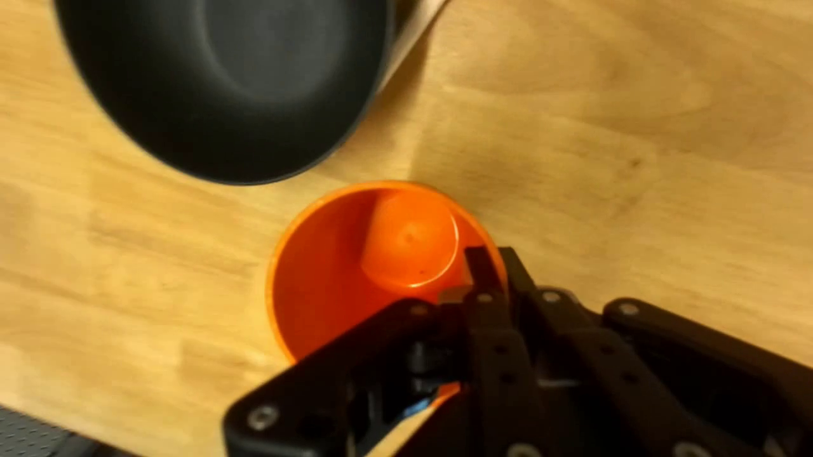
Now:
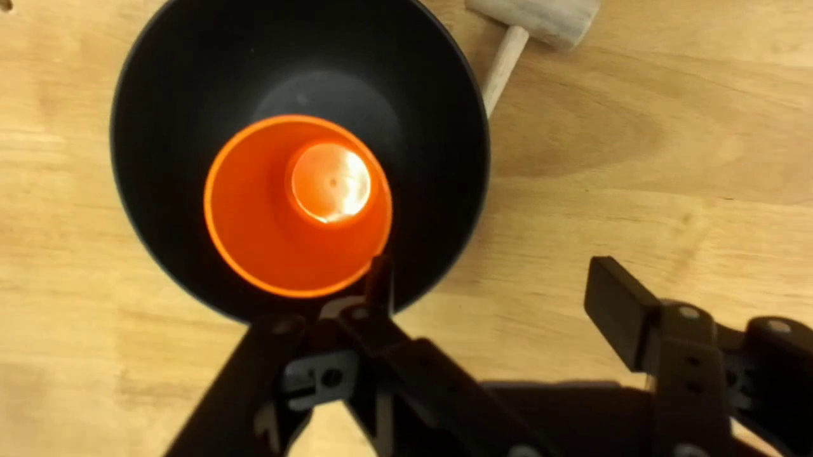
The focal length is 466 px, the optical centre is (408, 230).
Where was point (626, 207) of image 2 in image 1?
[574, 140]
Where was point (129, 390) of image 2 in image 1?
[98, 228]
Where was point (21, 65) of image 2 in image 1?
out of view
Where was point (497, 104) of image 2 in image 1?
[460, 7]
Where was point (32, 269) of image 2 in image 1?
[23, 99]
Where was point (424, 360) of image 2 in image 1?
on the gripper
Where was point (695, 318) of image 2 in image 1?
on the gripper
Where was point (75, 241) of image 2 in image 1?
[61, 80]
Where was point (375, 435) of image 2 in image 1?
on the gripper
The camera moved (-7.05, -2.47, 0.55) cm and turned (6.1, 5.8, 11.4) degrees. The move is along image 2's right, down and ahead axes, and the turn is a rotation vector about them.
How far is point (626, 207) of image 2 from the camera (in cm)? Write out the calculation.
In image 1: (574, 140)
Lens distortion: small
Without the rotation = (574, 140) rotated by (-6.1, -5.8, -11.4) degrees = (505, 167)
Disparity in x = 505 - 626 = -121 px
Pixels from centre = 505 - 408 = 97 px
Depth = (focal length * move right - pixels from centre * move ahead) / disparity = (466 * (-7.05) - 97 * 0.55) / (-121) = (-3285.3 - 53.35) / (-121) = -3338.65 / (-121) = 27.6 cm
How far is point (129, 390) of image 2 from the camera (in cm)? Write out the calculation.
In image 1: (98, 228)
Lens distortion: small
Without the rotation = (98, 228) rotated by (-6.1, -5.8, -11.4) degrees = (32, 351)
Disparity in x = 32 - 129 = -97 px
Pixels from centre = 32 - 408 = -376 px
Depth = (focal length * move right - pixels from centre * move ahead) / disparity = (466 * (-7.05) - (-376) * 0.55) / (-97) = (-3285.3 - (-206.8)) / (-97) = -3078.5 / (-97) = 31.7 cm
